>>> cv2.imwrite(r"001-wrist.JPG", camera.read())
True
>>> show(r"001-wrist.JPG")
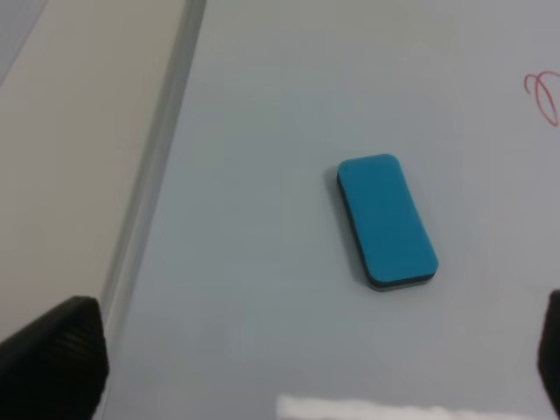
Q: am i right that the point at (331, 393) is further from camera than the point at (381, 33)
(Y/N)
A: N
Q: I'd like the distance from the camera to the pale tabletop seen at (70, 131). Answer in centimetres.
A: about 47.5 cm
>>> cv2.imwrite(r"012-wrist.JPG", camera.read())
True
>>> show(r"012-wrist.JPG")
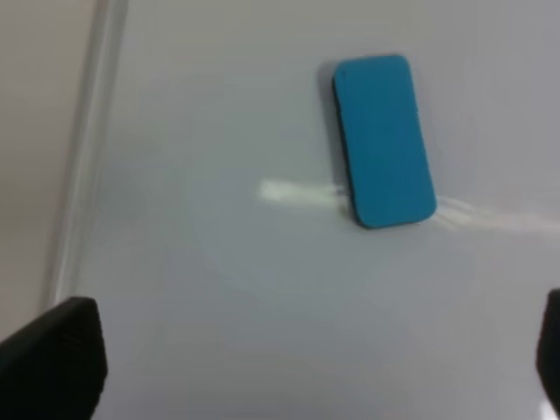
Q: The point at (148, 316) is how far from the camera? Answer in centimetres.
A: about 33.1 cm
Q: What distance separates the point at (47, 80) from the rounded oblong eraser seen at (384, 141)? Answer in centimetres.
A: about 22.3 cm
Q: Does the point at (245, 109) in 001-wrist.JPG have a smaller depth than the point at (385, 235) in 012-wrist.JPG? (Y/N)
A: N
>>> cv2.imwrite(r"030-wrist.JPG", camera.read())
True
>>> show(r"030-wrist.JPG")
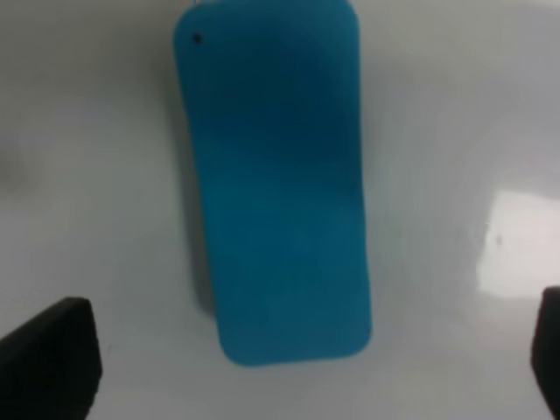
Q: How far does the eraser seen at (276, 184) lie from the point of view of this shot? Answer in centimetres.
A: about 15.4 cm
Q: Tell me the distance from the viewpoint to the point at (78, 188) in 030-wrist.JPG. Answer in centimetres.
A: about 15.8 cm
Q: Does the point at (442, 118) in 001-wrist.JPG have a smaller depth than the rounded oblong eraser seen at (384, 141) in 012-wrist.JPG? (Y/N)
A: N
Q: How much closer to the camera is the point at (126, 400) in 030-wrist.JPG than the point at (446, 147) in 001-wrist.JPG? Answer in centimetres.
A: 26.5 cm
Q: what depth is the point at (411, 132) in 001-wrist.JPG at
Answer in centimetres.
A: about 45.5 cm
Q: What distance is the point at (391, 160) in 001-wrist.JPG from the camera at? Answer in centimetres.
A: about 42.3 cm
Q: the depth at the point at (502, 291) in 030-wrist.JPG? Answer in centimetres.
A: about 17.7 cm
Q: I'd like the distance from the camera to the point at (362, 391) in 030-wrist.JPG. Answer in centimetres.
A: about 18.1 cm
